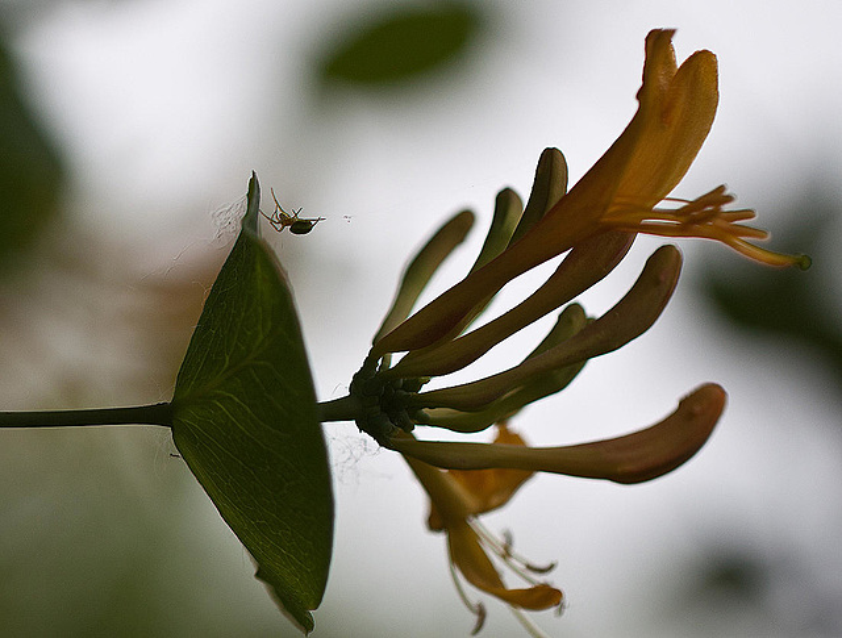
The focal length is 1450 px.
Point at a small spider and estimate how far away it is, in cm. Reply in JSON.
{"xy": [290, 220], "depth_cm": 16.0}
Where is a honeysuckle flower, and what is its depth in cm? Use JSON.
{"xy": [615, 192], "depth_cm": 13.6}
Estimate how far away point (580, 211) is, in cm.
13.8
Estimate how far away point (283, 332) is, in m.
0.115
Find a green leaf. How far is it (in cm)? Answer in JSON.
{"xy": [259, 424], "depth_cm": 12.4}
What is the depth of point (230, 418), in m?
0.129
